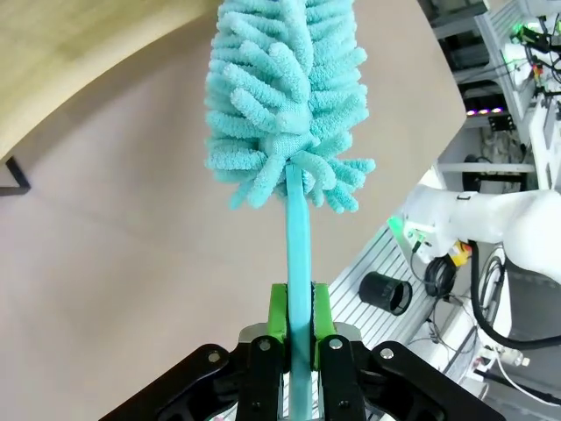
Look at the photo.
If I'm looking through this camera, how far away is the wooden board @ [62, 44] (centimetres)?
15.2 centimetres.
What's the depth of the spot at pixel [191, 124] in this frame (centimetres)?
About 36.2 centimetres.
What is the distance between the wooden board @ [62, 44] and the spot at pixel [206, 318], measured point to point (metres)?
~0.351 metres
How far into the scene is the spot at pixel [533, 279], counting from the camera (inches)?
Around 92.3 inches.
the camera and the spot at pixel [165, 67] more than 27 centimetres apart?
yes
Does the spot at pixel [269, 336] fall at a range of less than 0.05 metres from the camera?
no
